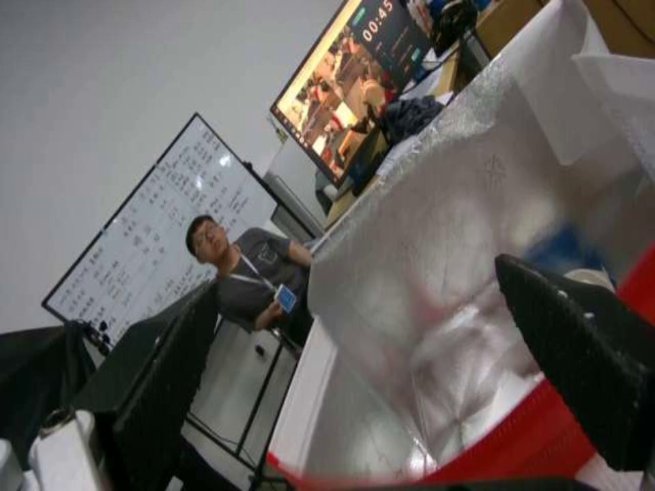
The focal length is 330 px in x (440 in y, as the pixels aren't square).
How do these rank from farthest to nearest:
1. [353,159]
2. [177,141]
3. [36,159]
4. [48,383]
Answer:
[177,141] > [36,159] > [353,159] > [48,383]

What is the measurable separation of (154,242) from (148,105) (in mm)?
806

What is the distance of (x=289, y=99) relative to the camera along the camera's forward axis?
1.29 metres

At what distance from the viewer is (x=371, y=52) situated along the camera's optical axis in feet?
4.61

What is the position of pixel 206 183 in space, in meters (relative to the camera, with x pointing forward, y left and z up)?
(2.443, 0.883, 0.360)

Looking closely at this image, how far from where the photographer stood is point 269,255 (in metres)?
1.87

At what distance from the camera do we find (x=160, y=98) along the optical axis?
8.072ft

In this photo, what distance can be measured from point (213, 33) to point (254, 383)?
87.57 inches

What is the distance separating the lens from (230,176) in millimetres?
2560

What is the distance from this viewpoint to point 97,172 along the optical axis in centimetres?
214.1

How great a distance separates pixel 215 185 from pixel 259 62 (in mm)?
1071

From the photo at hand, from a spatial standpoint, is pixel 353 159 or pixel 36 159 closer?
pixel 353 159

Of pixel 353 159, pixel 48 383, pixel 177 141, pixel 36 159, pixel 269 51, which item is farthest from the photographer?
pixel 269 51

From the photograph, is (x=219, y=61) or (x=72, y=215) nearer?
(x=72, y=215)

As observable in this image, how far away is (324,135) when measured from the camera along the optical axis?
1.34 meters

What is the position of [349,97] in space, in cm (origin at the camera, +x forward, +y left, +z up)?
(136.9, -9.7, 47.0)

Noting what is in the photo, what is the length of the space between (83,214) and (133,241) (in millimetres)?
312

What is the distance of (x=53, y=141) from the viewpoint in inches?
81.11

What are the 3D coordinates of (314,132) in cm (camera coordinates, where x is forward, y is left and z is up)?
(132.6, 4.5, 34.8)

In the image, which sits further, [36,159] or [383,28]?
[36,159]

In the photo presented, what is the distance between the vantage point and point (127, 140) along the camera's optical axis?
7.476 ft

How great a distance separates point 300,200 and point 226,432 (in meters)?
1.46

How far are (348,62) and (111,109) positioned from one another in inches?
71.70
